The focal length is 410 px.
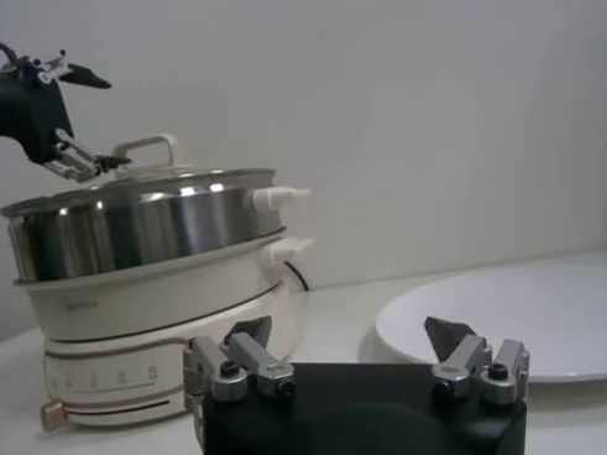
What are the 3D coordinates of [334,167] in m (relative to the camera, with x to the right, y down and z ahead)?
(0.058, -0.111, 0.759)

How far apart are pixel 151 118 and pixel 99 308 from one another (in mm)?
539

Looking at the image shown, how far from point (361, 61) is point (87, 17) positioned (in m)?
0.533

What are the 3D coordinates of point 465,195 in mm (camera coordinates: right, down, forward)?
(293, -57, 721)

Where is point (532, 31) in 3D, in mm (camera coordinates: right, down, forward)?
(384, -329, 661)

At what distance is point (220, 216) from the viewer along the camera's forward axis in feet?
1.296

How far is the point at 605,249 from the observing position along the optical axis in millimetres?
688

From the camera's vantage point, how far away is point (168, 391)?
377 millimetres

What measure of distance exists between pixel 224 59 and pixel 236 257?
0.502m

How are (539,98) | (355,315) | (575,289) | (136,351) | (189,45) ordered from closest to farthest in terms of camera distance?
1. (136,351)
2. (575,289)
3. (355,315)
4. (539,98)
5. (189,45)

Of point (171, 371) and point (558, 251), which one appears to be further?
point (558, 251)

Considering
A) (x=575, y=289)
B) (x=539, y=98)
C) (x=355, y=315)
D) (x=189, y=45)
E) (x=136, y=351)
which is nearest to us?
(x=136, y=351)

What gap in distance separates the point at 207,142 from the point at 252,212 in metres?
0.425

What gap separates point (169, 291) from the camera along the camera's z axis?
1.241 feet

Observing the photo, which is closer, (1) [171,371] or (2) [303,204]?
(1) [171,371]

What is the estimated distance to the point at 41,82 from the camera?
39.3 centimetres

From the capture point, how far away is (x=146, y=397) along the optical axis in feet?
1.228

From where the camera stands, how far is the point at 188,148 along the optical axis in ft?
2.658

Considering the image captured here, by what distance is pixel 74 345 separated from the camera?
0.383 meters

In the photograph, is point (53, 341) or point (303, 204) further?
point (303, 204)

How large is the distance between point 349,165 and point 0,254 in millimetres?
787

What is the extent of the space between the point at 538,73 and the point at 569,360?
20.85 inches

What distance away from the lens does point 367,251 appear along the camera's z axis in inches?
30.30
